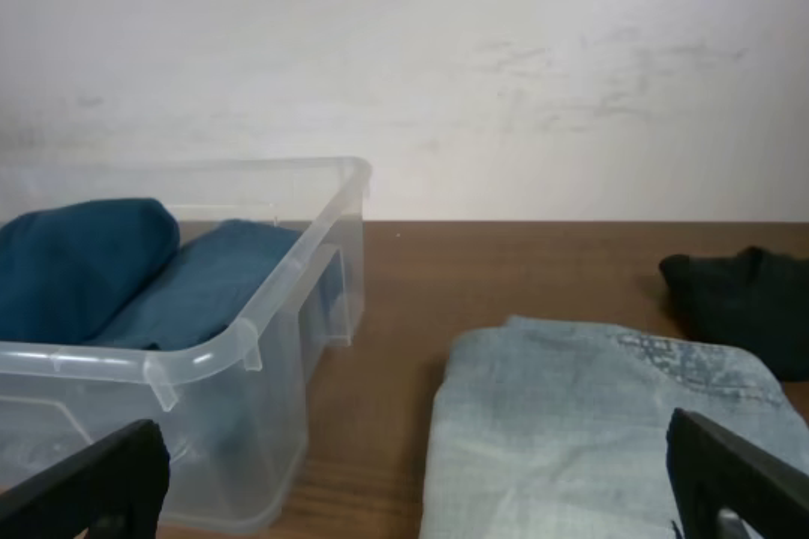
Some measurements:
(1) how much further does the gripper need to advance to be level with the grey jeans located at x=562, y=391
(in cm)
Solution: 14.9 centimetres
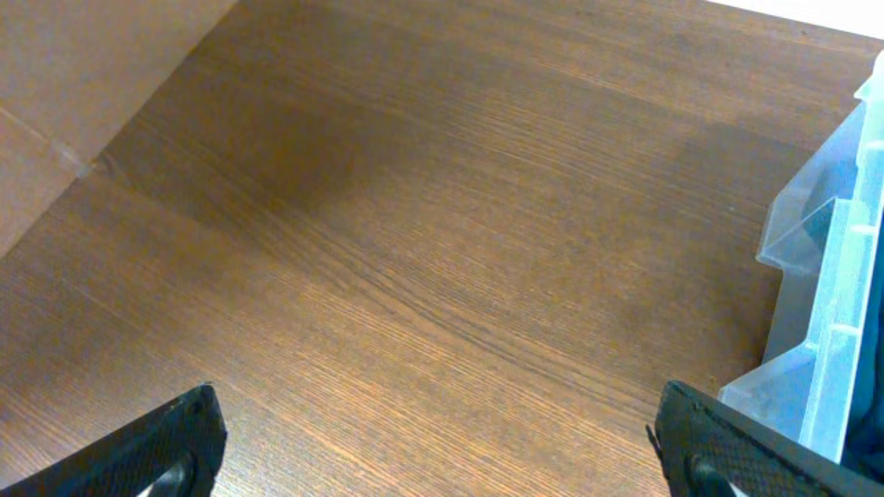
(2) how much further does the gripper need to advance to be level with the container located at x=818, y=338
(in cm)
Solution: 8.5 centimetres
